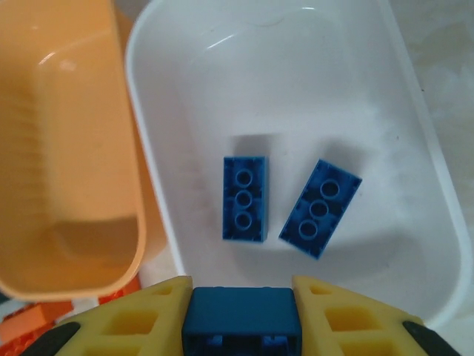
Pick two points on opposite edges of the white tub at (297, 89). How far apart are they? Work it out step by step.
Real span ≈ 17.1 cm
Opposite edges: (148, 165), (445, 165)
Span in pixels = 445 − 148 = 297 px
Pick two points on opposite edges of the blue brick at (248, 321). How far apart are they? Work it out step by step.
Real span ≈ 2.9 cm
Opposite edges: (184, 321), (299, 321)
Span in pixels = 299 − 184 = 115 px
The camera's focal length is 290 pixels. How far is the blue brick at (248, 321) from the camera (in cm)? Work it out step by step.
Distance from the camera = focal length × real span / span in pixels = 290 × 2.9 / 115 = 7.3 cm
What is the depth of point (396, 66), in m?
0.161
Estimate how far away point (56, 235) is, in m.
0.292
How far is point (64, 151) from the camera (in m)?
0.294
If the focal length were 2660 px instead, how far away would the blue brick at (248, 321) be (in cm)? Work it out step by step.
Distance from the camera = focal length × real span / span in pixels = 2660 × 2.9 / 115 = 67.1 cm
